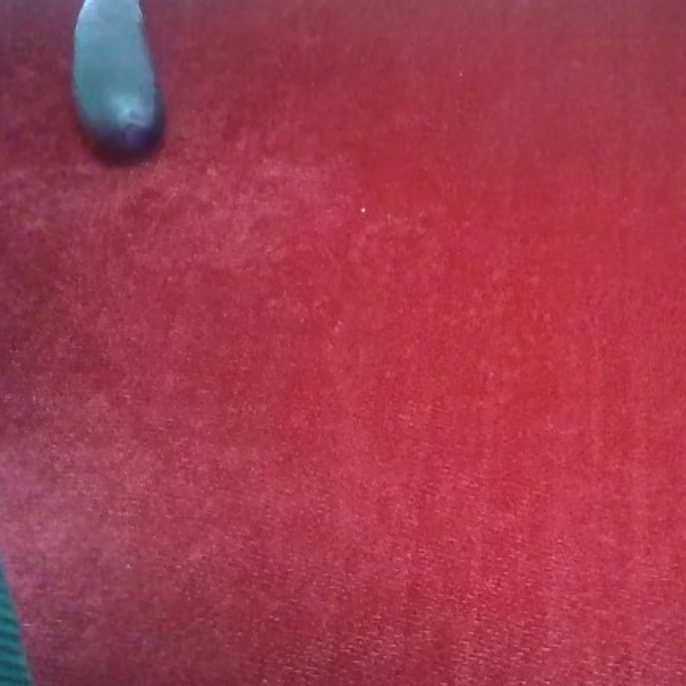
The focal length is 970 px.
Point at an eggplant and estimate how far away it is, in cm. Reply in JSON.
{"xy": [116, 75], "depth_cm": 50.2}
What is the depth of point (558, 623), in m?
0.37
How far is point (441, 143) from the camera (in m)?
0.51
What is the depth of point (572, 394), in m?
0.42
